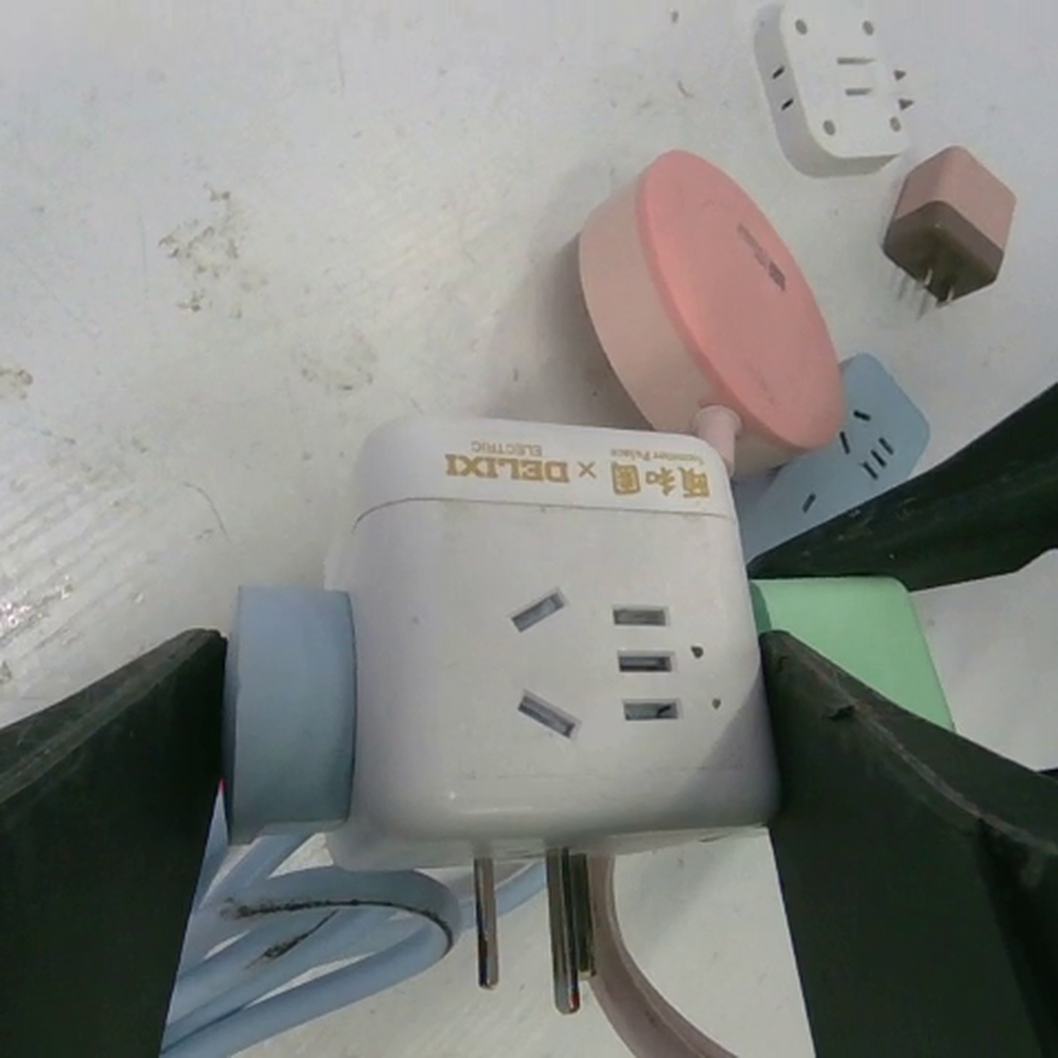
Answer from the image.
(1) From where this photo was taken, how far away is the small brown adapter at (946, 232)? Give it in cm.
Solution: about 36.6 centimeters
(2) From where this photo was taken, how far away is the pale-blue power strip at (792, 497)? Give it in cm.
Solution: about 31.5 centimeters
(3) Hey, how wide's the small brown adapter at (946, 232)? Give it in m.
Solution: about 0.052 meters
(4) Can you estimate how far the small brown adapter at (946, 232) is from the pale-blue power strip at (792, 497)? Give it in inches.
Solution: about 5.4 inches
